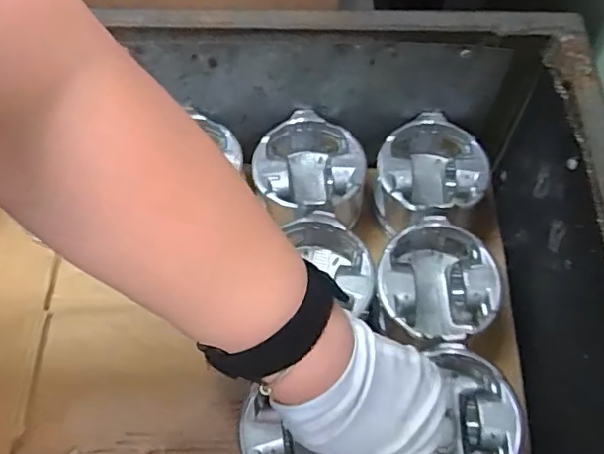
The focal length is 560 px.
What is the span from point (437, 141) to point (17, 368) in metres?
0.44

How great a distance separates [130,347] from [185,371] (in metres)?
0.05

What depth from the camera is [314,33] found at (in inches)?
17.36

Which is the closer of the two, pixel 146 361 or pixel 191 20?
pixel 191 20

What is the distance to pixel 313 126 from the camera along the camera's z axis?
0.54 m

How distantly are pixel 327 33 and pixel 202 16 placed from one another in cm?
9.8

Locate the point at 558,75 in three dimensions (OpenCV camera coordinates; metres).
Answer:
(0.195, -0.115, 0.417)

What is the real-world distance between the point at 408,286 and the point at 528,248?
148 mm

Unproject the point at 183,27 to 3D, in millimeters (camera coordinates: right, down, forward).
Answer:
(-92, -156, 442)

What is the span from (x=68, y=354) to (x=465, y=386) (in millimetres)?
340

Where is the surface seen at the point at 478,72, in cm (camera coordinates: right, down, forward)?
(15.1, -13.1, 46.8)

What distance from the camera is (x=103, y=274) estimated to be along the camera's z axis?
259 mm

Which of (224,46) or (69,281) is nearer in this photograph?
(224,46)

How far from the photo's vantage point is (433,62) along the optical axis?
46.3 cm

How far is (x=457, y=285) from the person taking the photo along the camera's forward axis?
47.3 cm

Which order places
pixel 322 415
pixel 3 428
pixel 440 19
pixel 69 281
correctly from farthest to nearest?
pixel 69 281 → pixel 3 428 → pixel 440 19 → pixel 322 415

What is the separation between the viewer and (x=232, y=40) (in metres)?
0.45

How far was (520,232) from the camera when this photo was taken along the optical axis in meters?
0.53

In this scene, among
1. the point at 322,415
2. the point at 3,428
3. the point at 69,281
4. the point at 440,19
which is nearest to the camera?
the point at 322,415

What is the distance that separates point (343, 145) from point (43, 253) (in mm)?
303

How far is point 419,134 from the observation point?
54.0cm

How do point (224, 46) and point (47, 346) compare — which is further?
point (47, 346)

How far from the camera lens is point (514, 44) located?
0.44 meters
